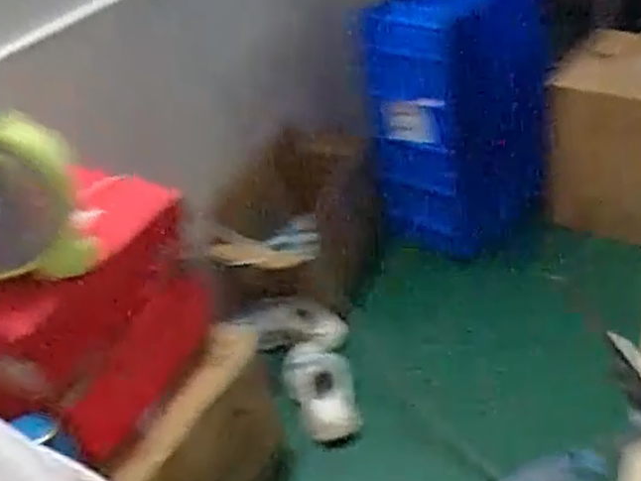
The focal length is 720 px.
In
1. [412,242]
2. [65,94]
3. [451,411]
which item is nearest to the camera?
[451,411]

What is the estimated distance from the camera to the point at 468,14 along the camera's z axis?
1228 mm

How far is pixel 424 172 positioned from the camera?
1451mm

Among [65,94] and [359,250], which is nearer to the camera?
[359,250]

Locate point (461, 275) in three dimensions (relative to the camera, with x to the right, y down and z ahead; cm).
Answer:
(29.2, 7.2, 147.5)

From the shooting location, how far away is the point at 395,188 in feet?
4.920

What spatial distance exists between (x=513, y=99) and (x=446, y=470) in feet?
2.209

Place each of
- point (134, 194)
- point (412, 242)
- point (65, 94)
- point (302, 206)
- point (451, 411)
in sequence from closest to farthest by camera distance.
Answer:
point (134, 194) → point (451, 411) → point (412, 242) → point (302, 206) → point (65, 94)

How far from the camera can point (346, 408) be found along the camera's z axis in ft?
4.472

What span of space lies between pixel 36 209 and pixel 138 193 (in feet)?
0.652

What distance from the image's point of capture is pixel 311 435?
1.375 meters

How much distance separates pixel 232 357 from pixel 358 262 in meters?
0.424

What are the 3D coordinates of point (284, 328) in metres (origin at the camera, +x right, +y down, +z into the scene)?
(-0.074, 0.188, 1.561)

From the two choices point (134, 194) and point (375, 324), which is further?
point (375, 324)

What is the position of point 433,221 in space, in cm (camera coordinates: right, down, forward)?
(23.0, -3.8, 146.5)

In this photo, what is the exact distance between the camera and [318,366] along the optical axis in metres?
1.417

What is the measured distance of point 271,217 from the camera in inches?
67.35

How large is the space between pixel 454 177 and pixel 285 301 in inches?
17.55

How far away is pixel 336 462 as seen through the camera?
136.7 cm

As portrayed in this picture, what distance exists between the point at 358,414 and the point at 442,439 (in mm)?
163

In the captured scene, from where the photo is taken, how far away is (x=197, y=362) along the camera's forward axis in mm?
1215

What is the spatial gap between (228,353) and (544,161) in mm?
630

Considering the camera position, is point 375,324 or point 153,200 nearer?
point 153,200
